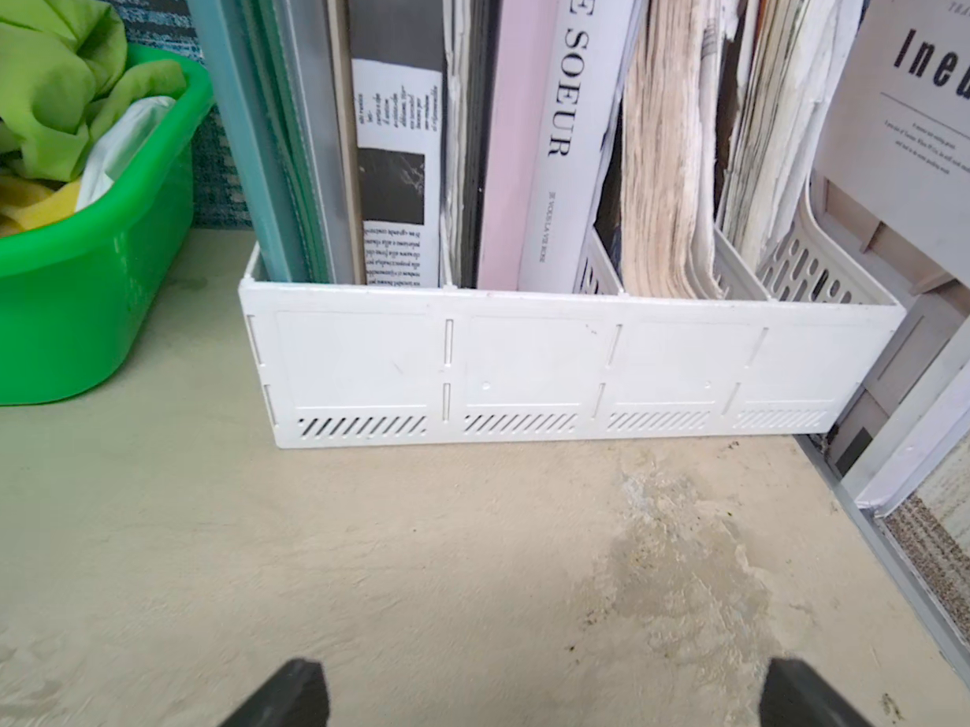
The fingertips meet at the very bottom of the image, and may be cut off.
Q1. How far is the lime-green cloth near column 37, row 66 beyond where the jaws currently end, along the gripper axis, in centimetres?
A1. Approximately 20.7 cm.

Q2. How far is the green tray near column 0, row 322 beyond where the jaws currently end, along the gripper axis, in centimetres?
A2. Approximately 14.2 cm.

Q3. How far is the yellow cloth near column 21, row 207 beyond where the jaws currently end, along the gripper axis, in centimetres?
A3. Approximately 18.0 cm.

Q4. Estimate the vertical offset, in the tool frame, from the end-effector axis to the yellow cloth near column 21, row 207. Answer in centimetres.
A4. Go 5.2 cm up.

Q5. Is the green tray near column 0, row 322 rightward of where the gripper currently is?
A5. nope

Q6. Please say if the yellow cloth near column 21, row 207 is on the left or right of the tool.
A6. Left for the yellow cloth near column 21, row 207.

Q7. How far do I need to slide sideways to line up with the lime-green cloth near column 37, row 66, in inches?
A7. 9.0 in to the left.

